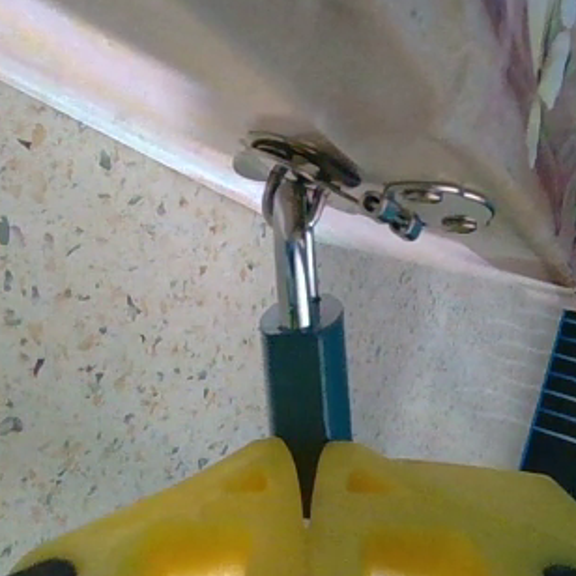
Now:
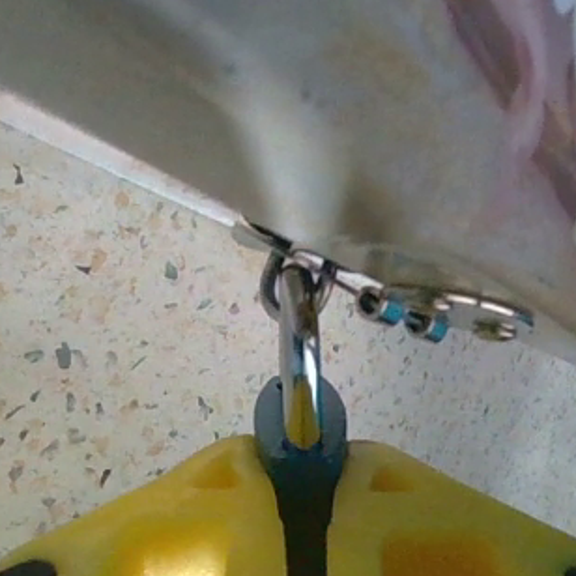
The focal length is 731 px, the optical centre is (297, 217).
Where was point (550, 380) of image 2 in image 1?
[431, 330]
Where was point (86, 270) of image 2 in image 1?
[27, 144]
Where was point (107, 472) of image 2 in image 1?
[40, 361]
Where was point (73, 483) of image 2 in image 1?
[8, 368]
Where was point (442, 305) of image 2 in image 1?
moved
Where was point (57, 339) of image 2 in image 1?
out of view
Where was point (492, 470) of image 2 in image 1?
[383, 412]
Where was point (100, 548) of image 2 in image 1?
on the gripper
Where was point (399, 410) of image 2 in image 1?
hidden
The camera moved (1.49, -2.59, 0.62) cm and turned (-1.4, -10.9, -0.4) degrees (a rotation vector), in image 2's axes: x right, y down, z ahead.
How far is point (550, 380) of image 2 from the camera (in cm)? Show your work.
In image 1: (431, 330)
Lens distortion: small
Without the rotation = (431, 330) rotated by (1.4, 10.9, 0.4) degrees = (580, 319)
Parallax in y = 319 - 380 = -61 px
Pixels from centre = 319 - 217 = 102 px
Depth = (focal length * move down - pixels from centre * move ahead) / parallax = (731 * (-2.59) - 102 * 0.62) / (-61) = (-1893.29 - 63.24) / (-61) = -1956.53 / (-61) = 32.1 cm
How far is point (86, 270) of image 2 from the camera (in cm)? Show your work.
In image 1: (27, 144)
Lens distortion: small
Without the rotation = (27, 144) rotated by (1.4, 10.9, 0.4) degrees = (176, 129)
Parallax in y = 129 - 270 = -141 px
Pixels from centre = 129 - 217 = -88 px
Depth = (focal length * move down - pixels from centre * move ahead) / parallax = (731 * (-2.59) - (-88) * 0.62) / (-141) = (-1893.29 - (-54.56)) / (-141) = -1838.73 / (-141) = 13.0 cm
